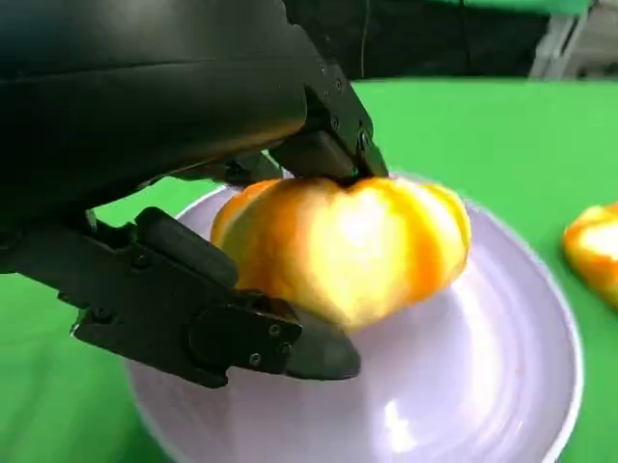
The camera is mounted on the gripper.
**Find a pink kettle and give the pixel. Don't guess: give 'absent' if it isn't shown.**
absent

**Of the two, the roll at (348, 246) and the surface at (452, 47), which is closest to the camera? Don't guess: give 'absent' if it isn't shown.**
the roll at (348, 246)

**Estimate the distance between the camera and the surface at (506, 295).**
7.8 in

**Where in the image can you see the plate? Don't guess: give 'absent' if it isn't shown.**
(483, 386)

